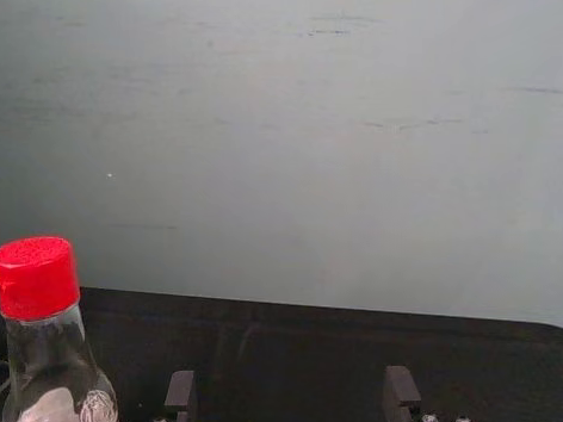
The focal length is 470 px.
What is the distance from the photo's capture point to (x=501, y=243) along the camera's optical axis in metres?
0.764

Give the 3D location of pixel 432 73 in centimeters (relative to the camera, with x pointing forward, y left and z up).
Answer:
(68.2, -21.6, 19.8)

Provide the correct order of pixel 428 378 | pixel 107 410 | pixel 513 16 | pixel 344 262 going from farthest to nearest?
pixel 344 262 > pixel 513 16 > pixel 428 378 > pixel 107 410

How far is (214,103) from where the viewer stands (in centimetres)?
72.2

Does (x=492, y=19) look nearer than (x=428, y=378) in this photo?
No

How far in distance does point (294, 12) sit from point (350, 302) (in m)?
0.479

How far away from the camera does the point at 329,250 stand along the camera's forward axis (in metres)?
0.792

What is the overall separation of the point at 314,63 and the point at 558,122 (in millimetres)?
363

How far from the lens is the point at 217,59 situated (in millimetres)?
698

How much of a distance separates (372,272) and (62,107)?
58.0 cm

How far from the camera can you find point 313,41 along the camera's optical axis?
680mm

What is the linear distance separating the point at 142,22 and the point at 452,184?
531mm

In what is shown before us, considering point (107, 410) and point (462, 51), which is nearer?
point (107, 410)

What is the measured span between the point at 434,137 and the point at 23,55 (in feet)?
2.140

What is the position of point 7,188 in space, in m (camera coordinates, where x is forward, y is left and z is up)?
(0.803, 0.485, 0.039)

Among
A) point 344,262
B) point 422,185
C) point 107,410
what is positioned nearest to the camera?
point 107,410

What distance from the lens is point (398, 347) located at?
42.6 centimetres

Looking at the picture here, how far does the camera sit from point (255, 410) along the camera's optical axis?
13.69 inches

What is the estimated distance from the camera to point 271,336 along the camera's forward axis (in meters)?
0.431

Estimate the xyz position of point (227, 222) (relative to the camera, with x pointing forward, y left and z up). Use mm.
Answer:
(790, 92, -19)

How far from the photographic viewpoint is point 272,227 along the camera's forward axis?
786mm

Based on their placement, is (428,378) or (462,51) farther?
(462,51)

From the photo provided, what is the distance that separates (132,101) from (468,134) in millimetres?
515
